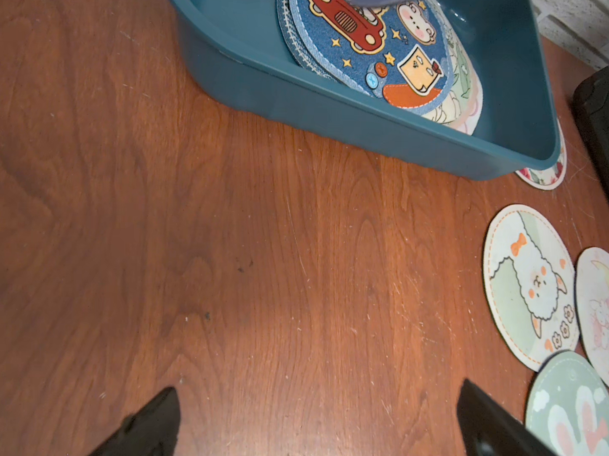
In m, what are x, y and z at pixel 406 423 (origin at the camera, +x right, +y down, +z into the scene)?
(0.080, 0.143, 0.215)

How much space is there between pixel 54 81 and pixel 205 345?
17.5 cm

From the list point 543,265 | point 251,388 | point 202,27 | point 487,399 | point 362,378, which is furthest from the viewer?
point 543,265

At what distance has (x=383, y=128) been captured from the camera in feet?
0.694

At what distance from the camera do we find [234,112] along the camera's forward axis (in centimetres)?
22.0

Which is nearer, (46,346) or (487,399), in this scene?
(487,399)

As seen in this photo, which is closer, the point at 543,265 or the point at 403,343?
the point at 403,343

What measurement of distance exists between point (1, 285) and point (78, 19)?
159 mm

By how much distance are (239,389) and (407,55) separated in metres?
0.309

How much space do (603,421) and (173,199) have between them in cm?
49.6

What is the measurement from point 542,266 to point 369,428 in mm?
280

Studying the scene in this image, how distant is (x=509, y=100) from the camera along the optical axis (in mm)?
310

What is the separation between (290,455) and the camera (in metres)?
0.181

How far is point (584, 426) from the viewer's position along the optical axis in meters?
0.287

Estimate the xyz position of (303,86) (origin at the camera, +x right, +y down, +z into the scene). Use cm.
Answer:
(0.0, -8.0, 17.2)

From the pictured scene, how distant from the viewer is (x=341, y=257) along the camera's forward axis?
22.6cm

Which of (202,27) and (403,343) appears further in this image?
(403,343)

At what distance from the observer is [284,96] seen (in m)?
0.191

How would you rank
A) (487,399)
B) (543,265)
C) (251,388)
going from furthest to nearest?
(543,265) > (251,388) > (487,399)

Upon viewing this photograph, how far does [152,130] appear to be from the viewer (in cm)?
19.5

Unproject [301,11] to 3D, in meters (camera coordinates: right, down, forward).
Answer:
(-0.001, -0.175, 0.247)

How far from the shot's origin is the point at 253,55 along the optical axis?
0.155 metres

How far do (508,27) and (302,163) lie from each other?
31.2 cm
